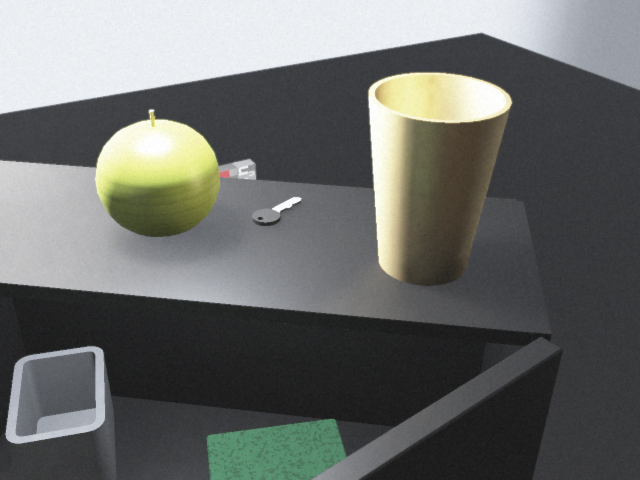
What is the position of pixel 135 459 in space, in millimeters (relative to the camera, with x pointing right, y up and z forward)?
(-154, -183, 615)

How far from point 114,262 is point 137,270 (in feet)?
0.06

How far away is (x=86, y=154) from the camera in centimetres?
425.4

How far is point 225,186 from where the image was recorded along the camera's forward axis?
538 millimetres

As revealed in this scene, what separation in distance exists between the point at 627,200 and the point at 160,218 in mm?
3828

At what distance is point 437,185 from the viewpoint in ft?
1.28

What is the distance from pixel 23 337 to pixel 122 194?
0.950ft

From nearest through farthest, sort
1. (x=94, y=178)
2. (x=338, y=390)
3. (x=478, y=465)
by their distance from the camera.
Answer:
1. (x=478, y=465)
2. (x=94, y=178)
3. (x=338, y=390)

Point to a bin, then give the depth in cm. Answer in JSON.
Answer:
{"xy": [62, 405], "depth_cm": 65.0}

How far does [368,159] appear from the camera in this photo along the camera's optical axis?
4.25 m

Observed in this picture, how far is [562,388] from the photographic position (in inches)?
103.26

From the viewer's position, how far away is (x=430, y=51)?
6074 millimetres

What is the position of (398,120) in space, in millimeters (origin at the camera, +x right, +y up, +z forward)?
(40, 61, 377)

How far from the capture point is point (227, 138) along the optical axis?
14.700ft

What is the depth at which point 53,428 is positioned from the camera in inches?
25.18

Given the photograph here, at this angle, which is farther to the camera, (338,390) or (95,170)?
(338,390)

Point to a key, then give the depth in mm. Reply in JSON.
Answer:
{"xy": [273, 213], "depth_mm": 498}

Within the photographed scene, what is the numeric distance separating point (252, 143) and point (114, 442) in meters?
3.88

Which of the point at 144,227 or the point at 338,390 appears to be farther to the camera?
the point at 338,390
